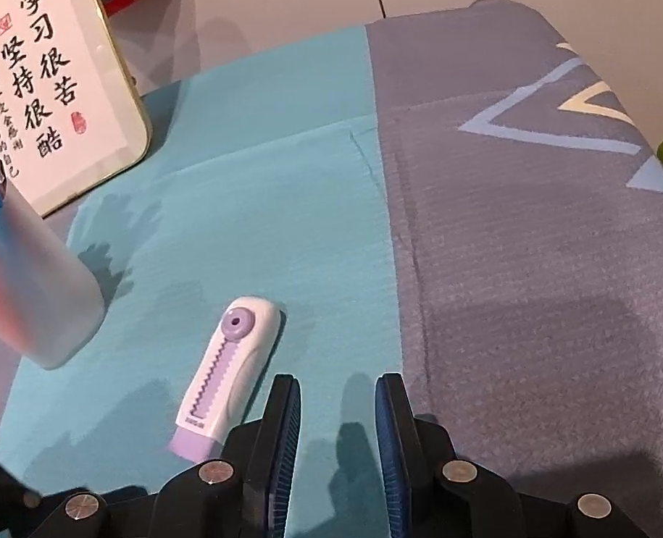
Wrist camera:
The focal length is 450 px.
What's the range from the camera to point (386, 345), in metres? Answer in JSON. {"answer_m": 0.179}
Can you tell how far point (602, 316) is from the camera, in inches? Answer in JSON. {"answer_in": 6.1}
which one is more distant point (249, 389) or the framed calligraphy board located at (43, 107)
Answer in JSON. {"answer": "framed calligraphy board located at (43, 107)"}
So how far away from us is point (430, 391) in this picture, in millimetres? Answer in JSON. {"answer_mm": 161}
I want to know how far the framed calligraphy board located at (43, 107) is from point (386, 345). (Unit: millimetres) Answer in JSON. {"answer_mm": 351}
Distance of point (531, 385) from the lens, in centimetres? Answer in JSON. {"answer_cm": 14.9}
